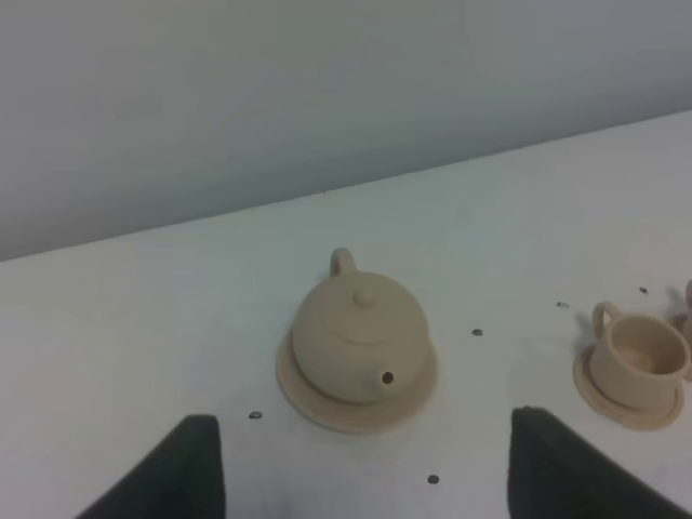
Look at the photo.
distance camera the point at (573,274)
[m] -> 0.574 m
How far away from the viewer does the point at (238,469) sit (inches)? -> 16.7 in
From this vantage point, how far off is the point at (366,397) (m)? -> 0.425 m
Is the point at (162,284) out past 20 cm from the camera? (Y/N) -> Y
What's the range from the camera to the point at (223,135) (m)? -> 0.632 m
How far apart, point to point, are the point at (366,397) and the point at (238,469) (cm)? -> 9.4 cm
